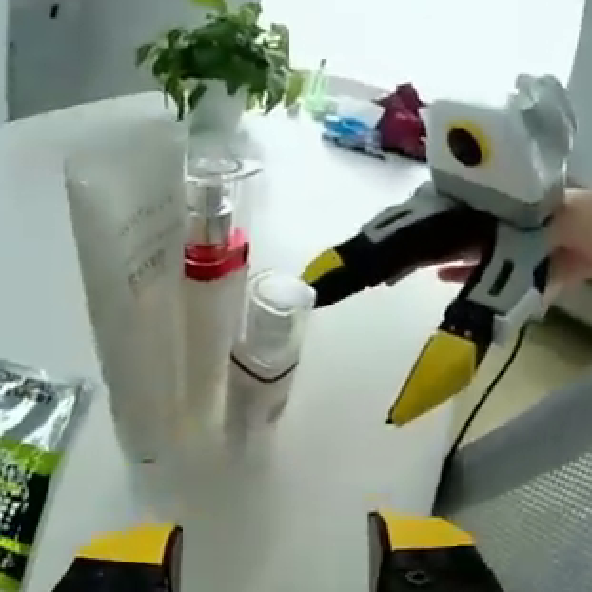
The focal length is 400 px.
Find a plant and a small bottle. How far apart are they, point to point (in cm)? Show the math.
Plant: pixel (233, 48), depth: about 71.8 cm
Small bottle: pixel (267, 351), depth: about 18.1 cm
Difference across the image: about 62.7 cm
Depth difference = 71.8 - 18.1 = 53.7 cm
Total distance = sqrt(difference across the image^2 + depth difference^2) = sqrt(62.7^2 + 53.7^2) = 82.6 cm
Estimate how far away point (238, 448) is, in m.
0.25
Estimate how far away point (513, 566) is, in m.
0.17
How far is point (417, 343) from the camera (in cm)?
35.9
